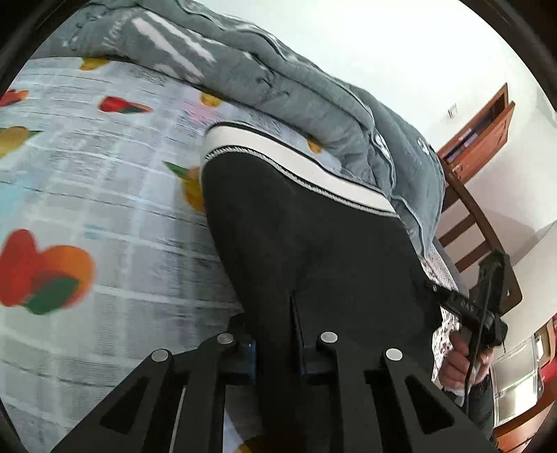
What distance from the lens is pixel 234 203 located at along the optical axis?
127 millimetres

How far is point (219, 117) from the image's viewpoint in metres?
0.30

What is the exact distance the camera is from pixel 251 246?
0.12 meters

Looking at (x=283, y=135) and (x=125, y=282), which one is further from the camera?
(x=283, y=135)

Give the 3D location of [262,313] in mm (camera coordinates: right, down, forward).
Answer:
(-6, 35, 99)

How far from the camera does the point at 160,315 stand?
0.11 meters

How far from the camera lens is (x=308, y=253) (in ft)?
0.48

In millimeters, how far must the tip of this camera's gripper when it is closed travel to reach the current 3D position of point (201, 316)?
48

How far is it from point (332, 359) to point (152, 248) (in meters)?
0.12

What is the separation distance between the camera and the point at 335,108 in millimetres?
368

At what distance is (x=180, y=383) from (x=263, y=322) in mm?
48

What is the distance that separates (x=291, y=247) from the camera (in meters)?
0.14

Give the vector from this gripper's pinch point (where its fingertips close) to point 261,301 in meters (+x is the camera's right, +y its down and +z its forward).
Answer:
(-0.006, -0.005, -0.028)

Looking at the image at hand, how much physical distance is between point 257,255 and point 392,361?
8.4 centimetres

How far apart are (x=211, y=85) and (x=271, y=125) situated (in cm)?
14.7

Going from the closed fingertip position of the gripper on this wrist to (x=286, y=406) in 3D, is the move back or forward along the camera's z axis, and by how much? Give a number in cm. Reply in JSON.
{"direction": "back", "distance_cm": 5.2}

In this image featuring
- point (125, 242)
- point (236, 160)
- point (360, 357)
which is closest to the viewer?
point (360, 357)

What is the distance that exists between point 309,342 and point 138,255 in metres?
0.11

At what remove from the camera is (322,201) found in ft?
0.62

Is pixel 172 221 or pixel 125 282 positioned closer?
pixel 125 282

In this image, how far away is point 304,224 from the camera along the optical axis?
15.6cm

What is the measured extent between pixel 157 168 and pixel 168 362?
0.17 m

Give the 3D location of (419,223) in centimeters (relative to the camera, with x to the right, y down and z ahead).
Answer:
(39.5, -4.5, 48.5)

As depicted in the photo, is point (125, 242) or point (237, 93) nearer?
point (125, 242)

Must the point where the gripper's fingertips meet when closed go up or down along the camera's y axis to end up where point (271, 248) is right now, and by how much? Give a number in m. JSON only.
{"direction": "up", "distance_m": 0.030}

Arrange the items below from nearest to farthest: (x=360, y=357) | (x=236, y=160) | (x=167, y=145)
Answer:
(x=360, y=357), (x=236, y=160), (x=167, y=145)

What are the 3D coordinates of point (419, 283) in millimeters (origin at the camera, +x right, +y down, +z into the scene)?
(188, 55, 228)
